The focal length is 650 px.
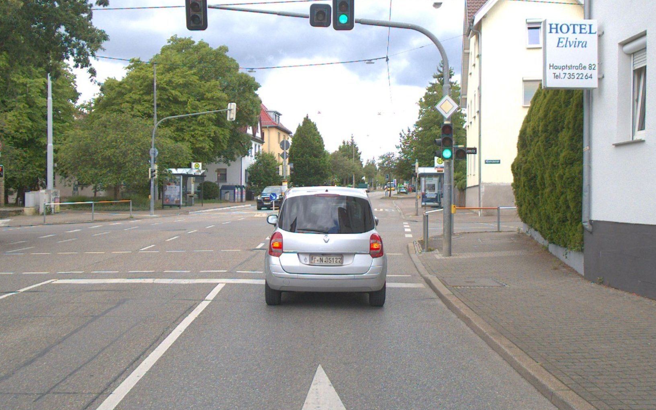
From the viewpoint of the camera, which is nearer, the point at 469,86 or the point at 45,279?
the point at 45,279

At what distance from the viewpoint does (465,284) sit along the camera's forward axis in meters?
10.2

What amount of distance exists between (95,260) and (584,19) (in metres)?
11.1

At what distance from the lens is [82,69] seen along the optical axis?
74.7 ft

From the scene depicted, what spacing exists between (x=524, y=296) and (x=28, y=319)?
640cm

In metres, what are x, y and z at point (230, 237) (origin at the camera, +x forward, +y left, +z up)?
(20.68, 3.09, -0.99)

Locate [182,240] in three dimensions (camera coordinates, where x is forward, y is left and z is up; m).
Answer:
(20.22, 4.51, -1.04)

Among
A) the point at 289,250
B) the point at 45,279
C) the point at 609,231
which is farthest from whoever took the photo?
the point at 45,279

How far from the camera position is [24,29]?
19693 mm

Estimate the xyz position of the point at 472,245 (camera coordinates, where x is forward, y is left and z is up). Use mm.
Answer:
(17260, -3825, -1016)

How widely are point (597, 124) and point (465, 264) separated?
432 centimetres

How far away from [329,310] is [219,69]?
55318mm

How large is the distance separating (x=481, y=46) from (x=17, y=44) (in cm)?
2251

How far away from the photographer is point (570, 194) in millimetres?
11289

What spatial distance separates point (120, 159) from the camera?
4161 centimetres

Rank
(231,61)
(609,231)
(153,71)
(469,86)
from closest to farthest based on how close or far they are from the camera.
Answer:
(609,231), (469,86), (153,71), (231,61)

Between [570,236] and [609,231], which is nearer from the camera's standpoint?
[609,231]

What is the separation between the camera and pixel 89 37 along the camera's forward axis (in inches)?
799

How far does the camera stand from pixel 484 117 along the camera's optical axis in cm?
3382

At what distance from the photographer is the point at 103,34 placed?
68.3 ft

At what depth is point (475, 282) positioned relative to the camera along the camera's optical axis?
34.6 feet

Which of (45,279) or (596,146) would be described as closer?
(596,146)

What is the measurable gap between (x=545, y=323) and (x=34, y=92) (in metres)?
49.3
